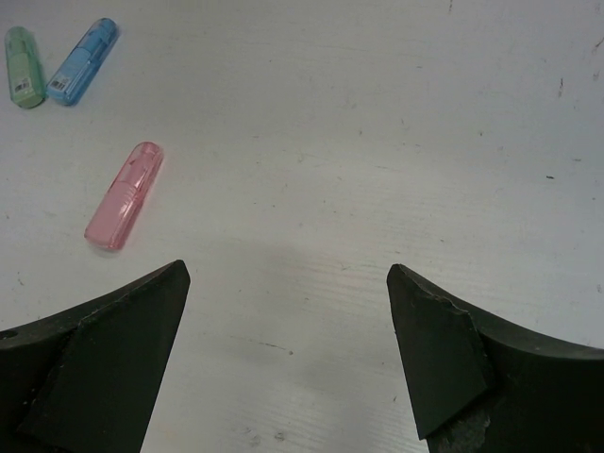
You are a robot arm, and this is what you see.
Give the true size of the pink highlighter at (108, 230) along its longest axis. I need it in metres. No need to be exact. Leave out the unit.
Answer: 0.09
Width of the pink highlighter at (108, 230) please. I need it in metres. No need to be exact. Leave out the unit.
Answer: 0.03
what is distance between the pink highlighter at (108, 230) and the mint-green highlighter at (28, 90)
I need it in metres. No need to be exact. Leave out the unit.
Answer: 0.16
